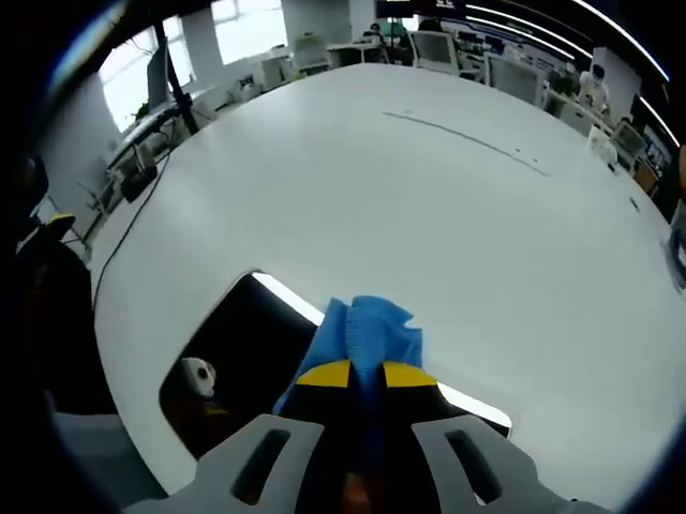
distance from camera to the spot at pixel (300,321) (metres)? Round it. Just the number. 0.14
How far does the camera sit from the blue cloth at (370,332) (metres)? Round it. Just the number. 0.11
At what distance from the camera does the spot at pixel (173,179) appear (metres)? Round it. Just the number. 0.29
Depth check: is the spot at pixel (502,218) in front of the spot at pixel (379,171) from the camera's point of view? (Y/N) Y
